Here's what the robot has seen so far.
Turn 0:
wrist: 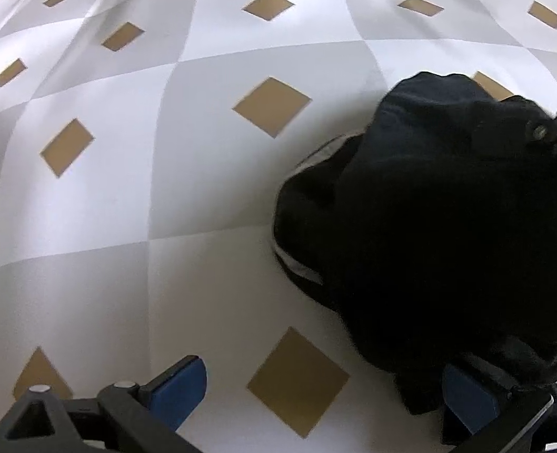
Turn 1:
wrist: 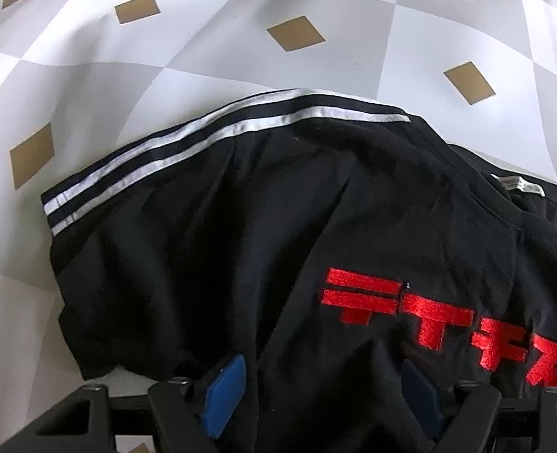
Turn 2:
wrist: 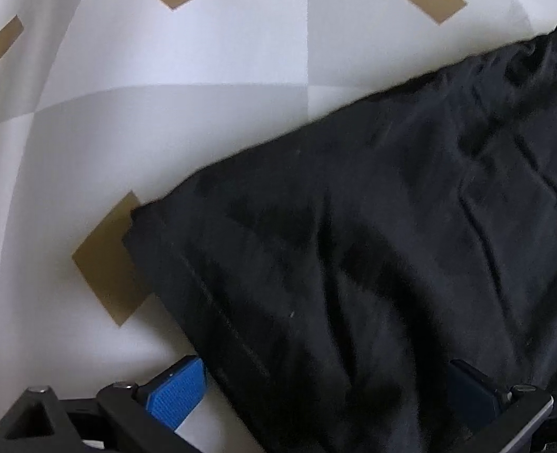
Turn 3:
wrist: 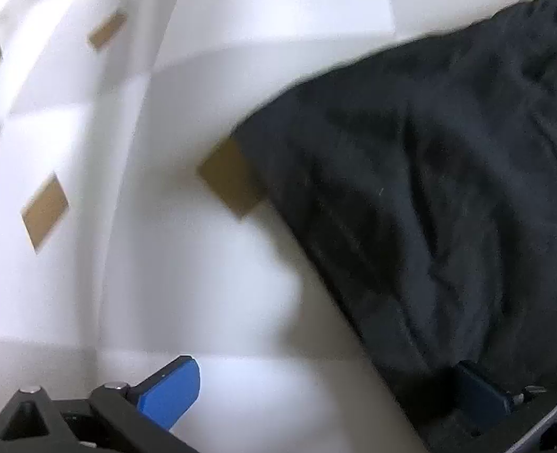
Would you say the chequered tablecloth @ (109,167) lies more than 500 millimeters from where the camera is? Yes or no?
no

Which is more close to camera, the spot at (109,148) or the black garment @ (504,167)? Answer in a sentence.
Of the spot at (109,148) and the black garment @ (504,167), the camera is closer to the black garment @ (504,167).

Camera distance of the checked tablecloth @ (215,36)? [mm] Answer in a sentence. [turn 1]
Relative to the camera, the checked tablecloth @ (215,36) sits at a depth of 330 millimeters.

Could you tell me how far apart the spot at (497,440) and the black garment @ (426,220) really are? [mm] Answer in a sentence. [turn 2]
The estimated distance from the black garment @ (426,220) to the spot at (497,440) is 117 millimeters.

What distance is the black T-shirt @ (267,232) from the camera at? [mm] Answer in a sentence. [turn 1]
From where the picture was taken, the black T-shirt @ (267,232) is about 209 millimeters away.

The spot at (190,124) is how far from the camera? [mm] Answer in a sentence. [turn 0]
The spot at (190,124) is at a depth of 278 millimeters.

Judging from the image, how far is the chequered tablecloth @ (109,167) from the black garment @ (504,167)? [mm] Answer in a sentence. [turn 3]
A string stretched from the chequered tablecloth @ (109,167) to the black garment @ (504,167) would measure 225 millimeters.

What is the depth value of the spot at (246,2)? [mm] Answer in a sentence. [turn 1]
From the lens, the spot at (246,2) is about 364 millimeters away.

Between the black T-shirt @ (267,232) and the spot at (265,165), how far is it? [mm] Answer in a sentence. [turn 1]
The distance of the spot at (265,165) from the black T-shirt @ (267,232) is about 45 millimeters.

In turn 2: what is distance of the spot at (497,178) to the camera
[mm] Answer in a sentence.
The estimated depth of the spot at (497,178) from the camera is 174 millimeters.

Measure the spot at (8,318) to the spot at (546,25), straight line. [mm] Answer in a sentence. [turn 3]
The spot at (8,318) and the spot at (546,25) are 414 millimeters apart.

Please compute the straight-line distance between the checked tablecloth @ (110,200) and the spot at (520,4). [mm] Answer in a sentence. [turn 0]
Taking depth into account, the checked tablecloth @ (110,200) and the spot at (520,4) are 514 millimeters apart.

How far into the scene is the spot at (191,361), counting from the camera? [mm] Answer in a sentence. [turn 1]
The range from the camera to the spot at (191,361) is 183 millimeters.

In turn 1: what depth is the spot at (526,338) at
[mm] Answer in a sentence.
By my estimate, the spot at (526,338) is 195 millimeters from the camera.

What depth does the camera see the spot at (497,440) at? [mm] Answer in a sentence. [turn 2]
The depth at the spot at (497,440) is 62 millimeters.

